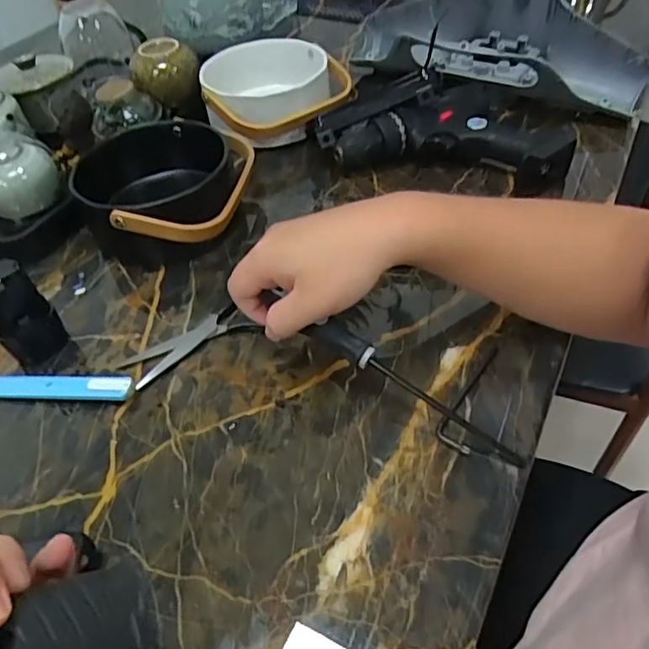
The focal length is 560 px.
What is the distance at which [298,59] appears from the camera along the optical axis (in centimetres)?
68.4

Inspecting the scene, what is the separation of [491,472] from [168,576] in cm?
21.3

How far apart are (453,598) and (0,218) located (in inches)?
20.72

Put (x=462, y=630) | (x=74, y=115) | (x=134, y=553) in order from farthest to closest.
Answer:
(x=74, y=115), (x=134, y=553), (x=462, y=630)

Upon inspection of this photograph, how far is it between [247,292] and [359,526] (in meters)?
0.174

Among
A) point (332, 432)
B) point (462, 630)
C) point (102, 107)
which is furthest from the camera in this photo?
point (102, 107)

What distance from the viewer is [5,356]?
468mm

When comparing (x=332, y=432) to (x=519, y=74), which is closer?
(x=332, y=432)

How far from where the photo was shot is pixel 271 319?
373 millimetres

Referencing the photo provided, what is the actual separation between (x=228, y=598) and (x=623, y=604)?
0.798ft

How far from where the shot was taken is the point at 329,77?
2.142 ft

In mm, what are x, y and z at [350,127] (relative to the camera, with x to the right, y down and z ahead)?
(29, -215, 607)

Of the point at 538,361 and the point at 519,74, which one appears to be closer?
the point at 538,361

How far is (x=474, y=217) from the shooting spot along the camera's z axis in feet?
1.208

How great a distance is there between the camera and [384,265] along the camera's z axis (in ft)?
1.184

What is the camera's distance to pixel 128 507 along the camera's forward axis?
1.213 ft

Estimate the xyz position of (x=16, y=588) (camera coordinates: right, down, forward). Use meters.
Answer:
(-0.109, 0.094, 0.197)

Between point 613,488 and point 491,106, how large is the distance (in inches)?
17.94

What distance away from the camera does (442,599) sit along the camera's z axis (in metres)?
0.317

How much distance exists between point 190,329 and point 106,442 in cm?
11.5

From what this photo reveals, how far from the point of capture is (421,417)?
400 millimetres

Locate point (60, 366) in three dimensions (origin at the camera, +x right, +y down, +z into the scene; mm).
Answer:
(-216, 35, 457)

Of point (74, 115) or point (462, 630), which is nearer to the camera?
point (462, 630)
